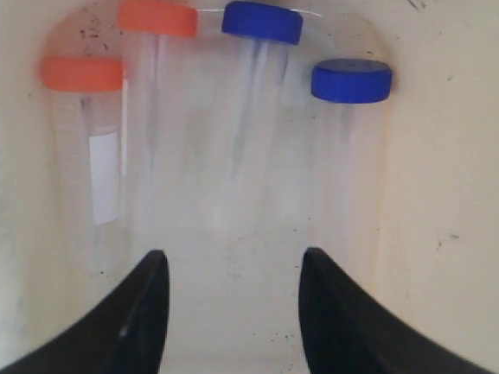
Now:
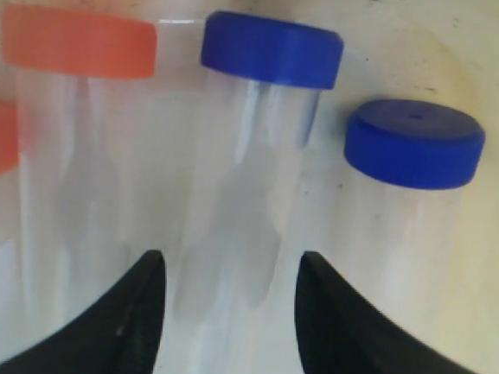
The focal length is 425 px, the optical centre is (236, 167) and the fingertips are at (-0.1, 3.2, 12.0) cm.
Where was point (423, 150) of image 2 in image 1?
[353, 80]
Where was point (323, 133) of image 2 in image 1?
[300, 81]
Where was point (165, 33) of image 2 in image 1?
[202, 17]
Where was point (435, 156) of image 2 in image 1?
[361, 84]
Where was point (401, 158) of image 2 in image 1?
[340, 86]
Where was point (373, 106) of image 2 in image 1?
[328, 61]
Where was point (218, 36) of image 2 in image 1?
[231, 14]
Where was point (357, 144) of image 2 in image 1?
[317, 82]
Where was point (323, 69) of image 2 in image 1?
[291, 32]
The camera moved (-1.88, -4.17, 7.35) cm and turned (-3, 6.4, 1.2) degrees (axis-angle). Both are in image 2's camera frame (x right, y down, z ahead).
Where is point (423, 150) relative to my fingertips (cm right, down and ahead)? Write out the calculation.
Match in image 1: (353, 80)
Lens distortion: small
Without the rotation = (353, 80) rotated by (3, -6.4, -1.2) degrees = (302, 57)
Parallax in x = 302 - 423 = -121 px
Pixels from centre = 302 - 236 = 66 px
Depth = (focal length * move right - pixels from centre * move ahead) / parallax = (425 * (-1.88) - 66 * 7.35) / (-121) = (-799 - 485.1) / (-121) = -1284.1 / (-121) = 10.6 cm
Right of the camera = (x - centre x) * depth / focal length = (423 - 236) * 10.6 / 425 = 4.7 cm
Down from the camera = (y - centre y) * depth / focal length = (150 - 167) * 10.6 / 425 = -0.4 cm
From the fingertips = (right, down, depth) - fingertips = (4.7, -0.4, 10.6) - (-0.1, 3.2, 12.0) = (4.8, -3.6, -1.4) cm
Between the fingers? no
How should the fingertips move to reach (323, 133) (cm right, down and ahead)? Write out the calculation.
Match in image 1: (300, 81)
Lens distortion: small
Without the rotation = (300, 81) rotated by (3, -6.4, -1.2) degrees = (250, 58)
Parallax in y = 58 - 133 = -75 px
Pixels from centre = 58 - 167 = -109 px
Depth = (focal length * move down - pixels from centre * move ahead) / parallax = (425 * (-4.17) - (-109) * 7.35) / (-75) = (-1772.25 - (-801.15)) / (-75) = -971.1 / (-75) = 12.9 cm
Right of the camera = (x - centre x) * depth / focal length = (323 - 236) * 12.9 / 425 = 2.6 cm
Down from the camera = (y - centre y) * depth / focal length = (133 - 167) * 12.9 / 425 = -1.0 cm
From the fingertips = (right, down, depth) - fingertips = (2.6, -1.0, 12.9) - (-0.1, 3.2, 12.0) = (2.7, -4.2, 0.9) cm
Between the fingers? no
